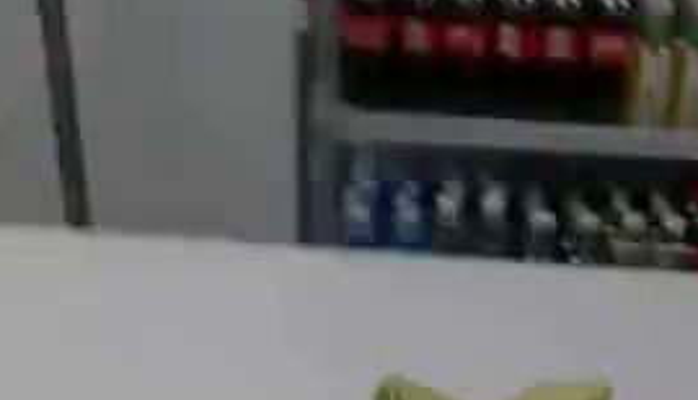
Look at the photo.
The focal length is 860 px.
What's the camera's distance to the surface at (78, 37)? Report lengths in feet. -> approx. 6.4 ft
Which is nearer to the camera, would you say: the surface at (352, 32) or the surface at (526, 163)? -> the surface at (352, 32)
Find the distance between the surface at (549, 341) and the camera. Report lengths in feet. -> approx. 1.7 ft
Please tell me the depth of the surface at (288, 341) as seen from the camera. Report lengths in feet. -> approx. 1.7 ft
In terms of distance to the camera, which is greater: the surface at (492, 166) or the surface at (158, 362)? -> the surface at (492, 166)
